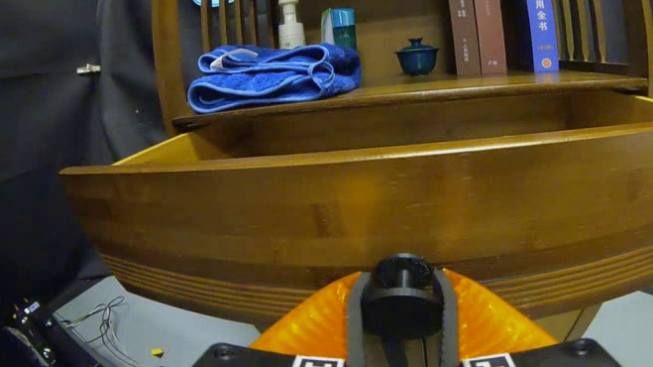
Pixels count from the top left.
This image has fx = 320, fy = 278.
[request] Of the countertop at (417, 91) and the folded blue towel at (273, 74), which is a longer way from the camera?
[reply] the folded blue towel
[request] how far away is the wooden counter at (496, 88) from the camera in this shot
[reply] 0.247 m
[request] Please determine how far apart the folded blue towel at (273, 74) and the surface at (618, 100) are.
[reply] 0.370 m
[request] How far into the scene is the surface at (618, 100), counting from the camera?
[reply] 0.223 m
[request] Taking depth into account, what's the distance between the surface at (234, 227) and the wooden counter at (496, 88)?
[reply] 0.247 m
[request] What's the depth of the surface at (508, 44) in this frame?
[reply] 0.447 m
